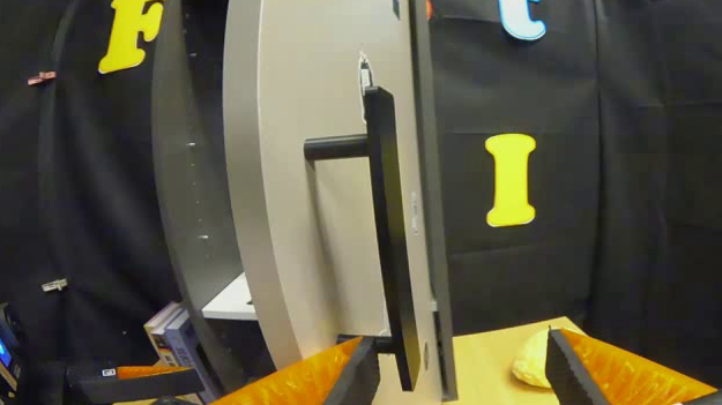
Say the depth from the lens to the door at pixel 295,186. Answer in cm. 14.4 cm
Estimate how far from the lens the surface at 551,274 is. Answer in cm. 109.7 cm
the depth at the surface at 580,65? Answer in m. 0.980 m
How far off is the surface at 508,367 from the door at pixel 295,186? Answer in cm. 81.8 cm
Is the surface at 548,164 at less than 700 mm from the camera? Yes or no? no
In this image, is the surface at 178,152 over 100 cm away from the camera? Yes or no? no
